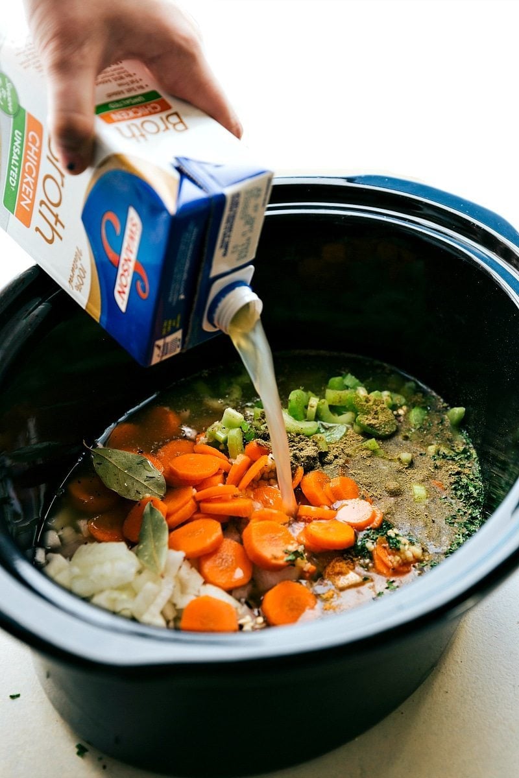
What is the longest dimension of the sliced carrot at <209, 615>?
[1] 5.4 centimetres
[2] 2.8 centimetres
[2] 2.8 centimetres
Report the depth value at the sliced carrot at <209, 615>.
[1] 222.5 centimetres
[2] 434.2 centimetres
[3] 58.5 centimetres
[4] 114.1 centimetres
[3] 58.5 centimetres
